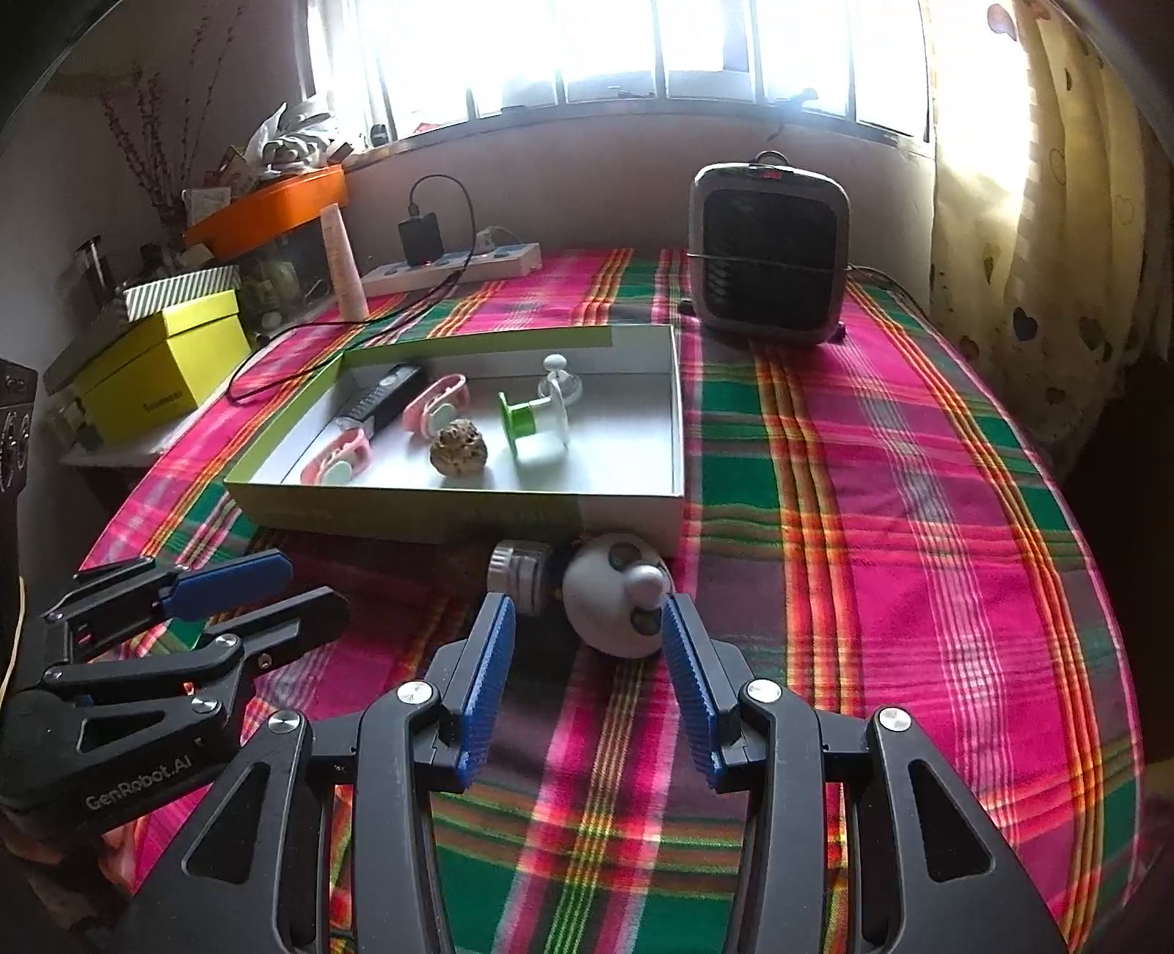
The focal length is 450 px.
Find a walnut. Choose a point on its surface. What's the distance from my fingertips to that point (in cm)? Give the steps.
Where the fingertips would meet: pixel (587, 617), depth: about 12.9 cm
Walnut: pixel (458, 452), depth: about 20.6 cm
Forward = object depth - fingertip depth = 20.6 - 12.9 = 7.7 cm
Right of the fingertips: about -5.9 cm
Down from the fingertips: about -5.5 cm
Distance = sqrt(forward^2 + right^2 + down^2) = sqrt(7.7^2 + (-5.9)^2 + (-5.5)^2) = 11.2 cm
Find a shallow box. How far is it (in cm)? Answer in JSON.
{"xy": [621, 468], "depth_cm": 21.7}
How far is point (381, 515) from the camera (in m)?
0.183
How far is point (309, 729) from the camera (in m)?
0.064
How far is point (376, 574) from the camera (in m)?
0.186
